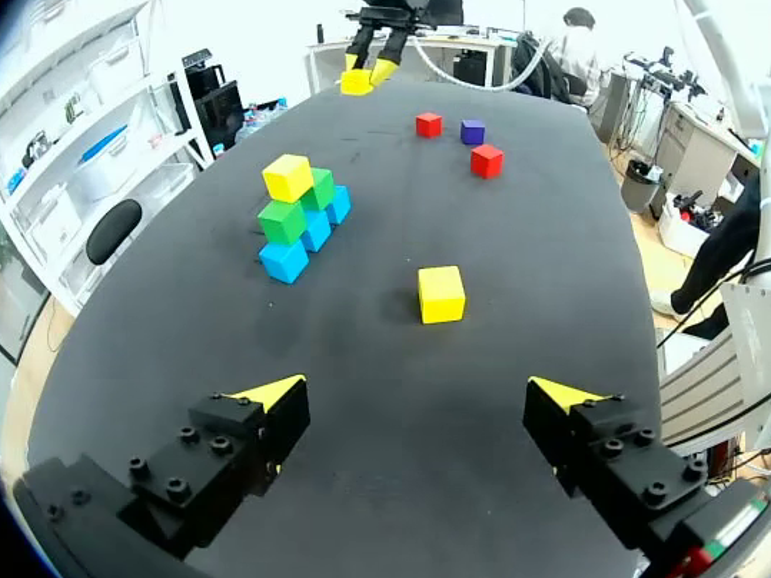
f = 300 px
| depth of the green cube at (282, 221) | 22.7 cm. |
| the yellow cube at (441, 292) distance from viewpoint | 21.1 cm. |
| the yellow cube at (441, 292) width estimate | 3.1 cm. |
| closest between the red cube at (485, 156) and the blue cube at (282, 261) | The blue cube. |
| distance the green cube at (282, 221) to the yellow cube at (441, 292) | 13.9 cm. |
